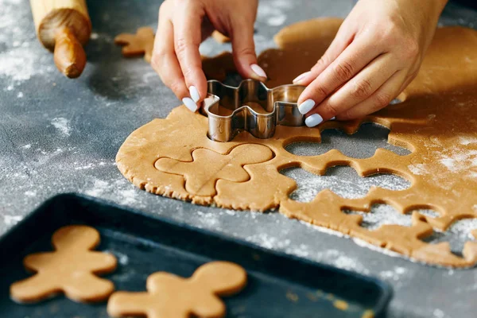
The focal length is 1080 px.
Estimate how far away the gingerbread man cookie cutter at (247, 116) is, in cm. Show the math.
Opposite edges: (202, 110), (297, 107)
Actual size across the line of sight ≈ 7.5 cm
Size in pixels = √((297 - 202)² + (110 - 107)²) = 95 px
Distance from the camera = focal length · actual size / size in pixels = 1080 · 7.5 / 95 = 85.3 cm
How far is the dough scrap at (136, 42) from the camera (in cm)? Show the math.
Opposite edges: (114, 42), (153, 42)
Actual size across the line of sight ≈ 3.7 cm
Size in pixels = 153 - 114 = 39 px
Distance from the camera = focal length · actual size / size in pixels = 1080 · 3.7 / 39 = 102.5 cm
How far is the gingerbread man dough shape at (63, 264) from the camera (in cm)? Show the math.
Opposite edges: (9, 286), (114, 286)
Actual size across the line of sight ≈ 6.9 cm
Size in pixels = 114 - 9 = 105 px
Distance from the camera = focal length · actual size / size in pixels = 1080 · 6.9 / 105 = 71.0 cm
